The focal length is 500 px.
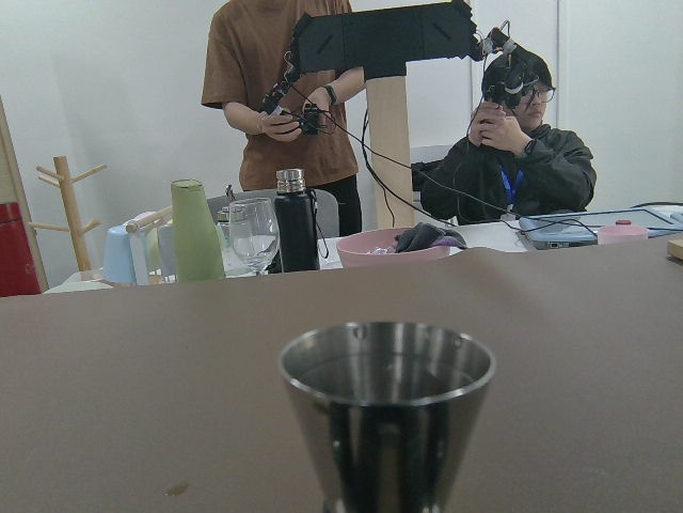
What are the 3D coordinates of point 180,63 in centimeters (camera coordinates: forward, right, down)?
(241.1, -78.4, -95.1)

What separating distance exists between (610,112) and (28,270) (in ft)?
8.799

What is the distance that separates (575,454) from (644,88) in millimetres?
2823

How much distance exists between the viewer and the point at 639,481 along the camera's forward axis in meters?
0.249

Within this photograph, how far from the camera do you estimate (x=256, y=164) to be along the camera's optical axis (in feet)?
5.264

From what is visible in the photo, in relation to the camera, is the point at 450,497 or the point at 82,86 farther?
the point at 82,86

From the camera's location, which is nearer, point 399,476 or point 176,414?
point 399,476

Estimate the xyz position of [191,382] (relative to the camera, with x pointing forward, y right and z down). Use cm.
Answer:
(39.9, -12.1, 9.9)

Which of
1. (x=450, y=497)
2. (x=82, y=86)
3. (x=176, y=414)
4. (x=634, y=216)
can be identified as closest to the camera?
(x=450, y=497)

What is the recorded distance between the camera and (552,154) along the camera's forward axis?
133.5 centimetres

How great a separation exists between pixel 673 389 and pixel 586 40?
2640mm

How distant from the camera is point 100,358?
0.464 m

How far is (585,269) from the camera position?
1.881ft

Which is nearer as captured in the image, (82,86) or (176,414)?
(176,414)

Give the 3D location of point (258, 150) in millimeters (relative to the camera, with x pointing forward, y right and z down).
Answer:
(1604, -269, -353)

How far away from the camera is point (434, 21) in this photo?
45.56 inches

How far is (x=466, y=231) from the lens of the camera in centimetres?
128.4

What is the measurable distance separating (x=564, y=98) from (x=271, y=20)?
5.471 feet

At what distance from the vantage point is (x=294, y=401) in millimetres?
198

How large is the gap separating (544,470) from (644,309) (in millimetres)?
261

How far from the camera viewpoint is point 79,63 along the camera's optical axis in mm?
2393

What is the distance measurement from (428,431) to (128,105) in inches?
104.56

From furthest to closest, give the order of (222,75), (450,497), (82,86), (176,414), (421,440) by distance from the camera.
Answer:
(82,86), (222,75), (176,414), (450,497), (421,440)
